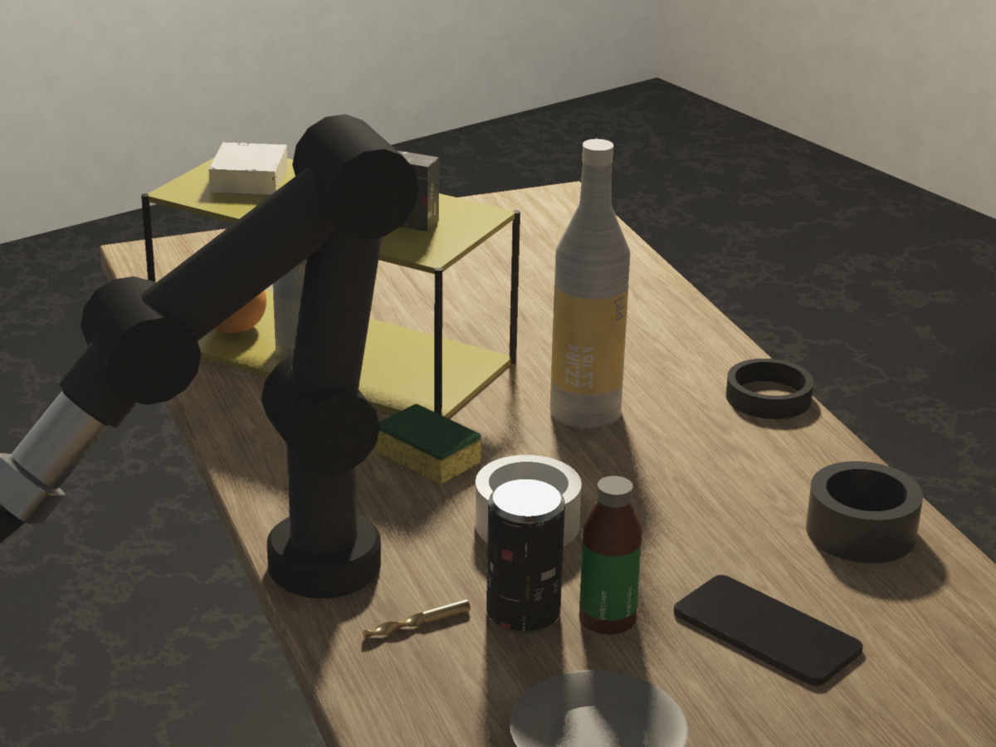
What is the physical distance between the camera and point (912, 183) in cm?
463.1

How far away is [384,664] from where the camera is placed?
1.59 metres

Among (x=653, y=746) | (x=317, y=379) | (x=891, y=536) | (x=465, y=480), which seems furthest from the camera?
(x=465, y=480)

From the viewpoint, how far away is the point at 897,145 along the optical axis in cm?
463.6

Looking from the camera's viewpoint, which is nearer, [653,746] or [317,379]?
[653,746]

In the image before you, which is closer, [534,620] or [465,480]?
[534,620]

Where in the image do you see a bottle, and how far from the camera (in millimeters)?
(611, 559), 1597 millimeters

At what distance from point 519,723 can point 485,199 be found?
110.3 cm

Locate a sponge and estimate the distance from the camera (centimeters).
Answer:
(428, 443), 185.0 centimeters

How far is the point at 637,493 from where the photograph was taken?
1.84m

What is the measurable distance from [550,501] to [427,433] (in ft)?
0.98

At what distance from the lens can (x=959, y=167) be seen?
449.5 cm

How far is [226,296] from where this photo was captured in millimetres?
1531

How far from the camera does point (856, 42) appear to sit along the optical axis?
4.65 m

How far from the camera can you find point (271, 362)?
2.05 meters

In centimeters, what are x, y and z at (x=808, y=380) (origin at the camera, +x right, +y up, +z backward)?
(33.3, -0.8, -200.1)

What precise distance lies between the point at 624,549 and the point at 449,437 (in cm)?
32.1

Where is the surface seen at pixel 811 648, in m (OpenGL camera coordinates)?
(0.270, -0.237, -1.608)

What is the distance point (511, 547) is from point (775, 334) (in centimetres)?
238.9
